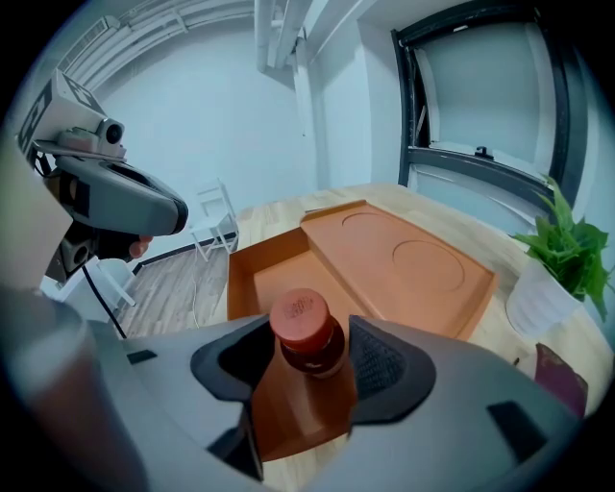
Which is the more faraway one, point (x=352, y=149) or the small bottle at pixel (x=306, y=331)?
point (x=352, y=149)
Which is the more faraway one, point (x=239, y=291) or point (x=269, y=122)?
point (x=269, y=122)
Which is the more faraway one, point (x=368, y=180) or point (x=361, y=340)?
point (x=368, y=180)
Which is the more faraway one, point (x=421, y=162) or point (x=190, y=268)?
point (x=190, y=268)
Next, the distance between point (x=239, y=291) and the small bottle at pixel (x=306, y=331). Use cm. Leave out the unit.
15.8
